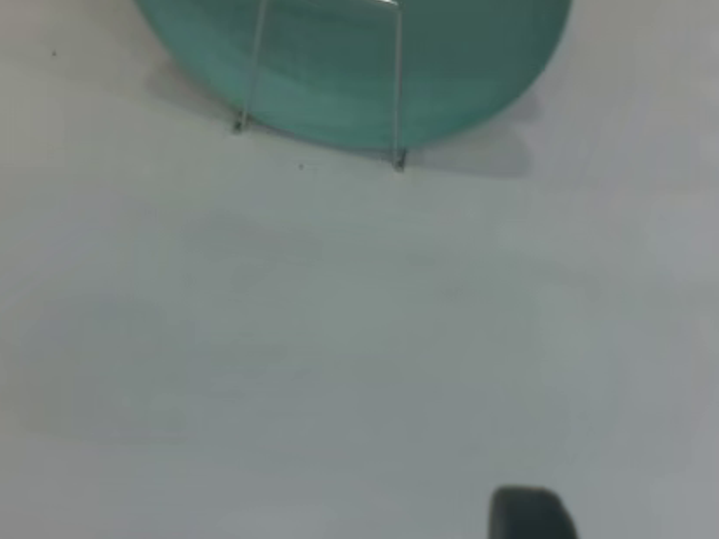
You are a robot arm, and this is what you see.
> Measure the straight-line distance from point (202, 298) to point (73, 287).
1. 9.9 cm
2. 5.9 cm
2. 5.9 cm
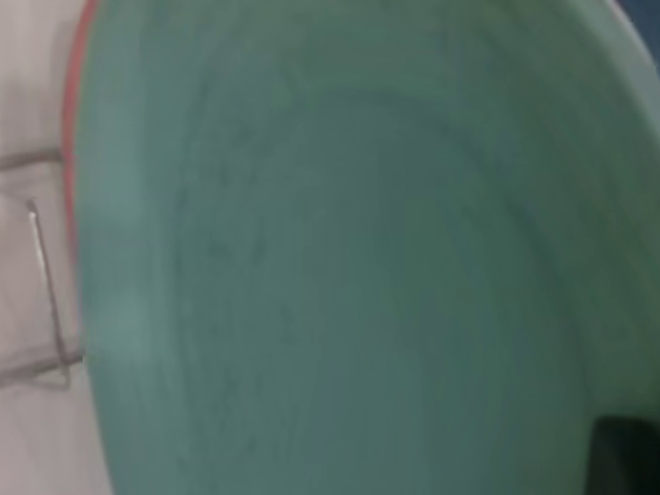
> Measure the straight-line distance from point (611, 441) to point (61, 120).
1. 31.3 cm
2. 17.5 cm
1. 31.3 cm
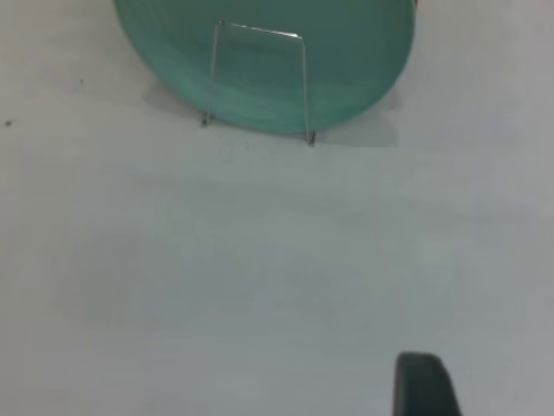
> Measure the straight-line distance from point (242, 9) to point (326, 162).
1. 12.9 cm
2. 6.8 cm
1. 12.9 cm
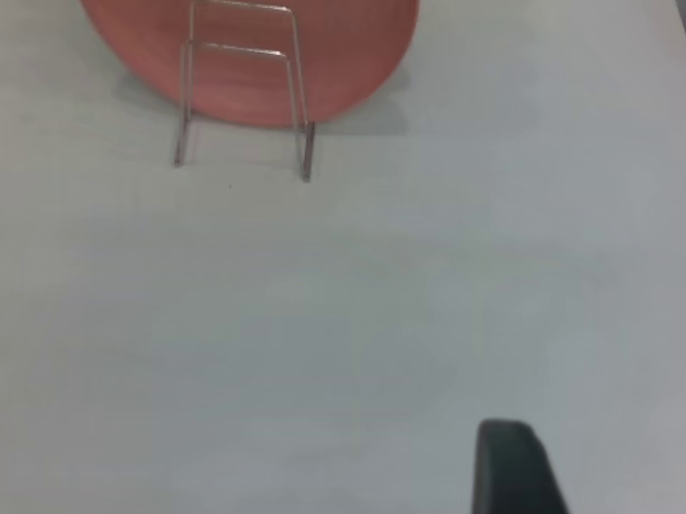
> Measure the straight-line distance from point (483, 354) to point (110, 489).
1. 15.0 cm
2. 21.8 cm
2. 21.8 cm
